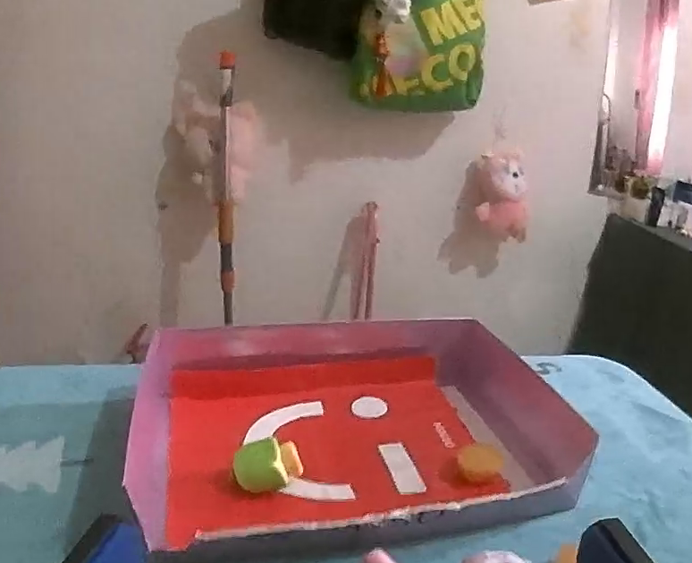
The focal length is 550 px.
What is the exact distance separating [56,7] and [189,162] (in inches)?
21.98

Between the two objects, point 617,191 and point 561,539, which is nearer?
point 561,539

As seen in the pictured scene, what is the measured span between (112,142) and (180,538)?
3.883 ft

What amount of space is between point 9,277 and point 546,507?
1436 millimetres

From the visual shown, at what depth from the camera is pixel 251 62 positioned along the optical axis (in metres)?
1.283

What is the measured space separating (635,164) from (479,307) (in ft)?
2.338

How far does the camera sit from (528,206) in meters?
1.562

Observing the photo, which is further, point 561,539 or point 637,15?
point 637,15

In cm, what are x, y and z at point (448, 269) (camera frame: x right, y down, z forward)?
(29.3, -3.7, 157.2)

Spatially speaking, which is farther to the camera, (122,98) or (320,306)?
(320,306)

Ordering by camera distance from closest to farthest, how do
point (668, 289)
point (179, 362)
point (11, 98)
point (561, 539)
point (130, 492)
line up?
point (130, 492) → point (561, 539) → point (179, 362) → point (11, 98) → point (668, 289)

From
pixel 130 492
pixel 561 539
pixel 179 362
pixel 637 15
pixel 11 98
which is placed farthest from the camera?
pixel 637 15

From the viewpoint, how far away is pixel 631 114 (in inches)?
60.65

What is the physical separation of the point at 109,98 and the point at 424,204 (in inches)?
34.30

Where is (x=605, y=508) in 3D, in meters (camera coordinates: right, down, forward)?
(0.205, 0.171, 0.370)

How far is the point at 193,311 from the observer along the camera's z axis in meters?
1.453

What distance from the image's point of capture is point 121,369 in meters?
0.538

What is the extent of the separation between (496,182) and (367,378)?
1039mm

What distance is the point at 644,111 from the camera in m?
1.546

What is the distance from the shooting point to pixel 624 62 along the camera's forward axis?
58.20 inches

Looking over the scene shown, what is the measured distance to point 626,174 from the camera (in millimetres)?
1575

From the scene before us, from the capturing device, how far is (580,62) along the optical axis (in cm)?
145.2

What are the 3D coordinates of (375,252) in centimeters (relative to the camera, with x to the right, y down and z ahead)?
(7.9, -7.7, 146.7)
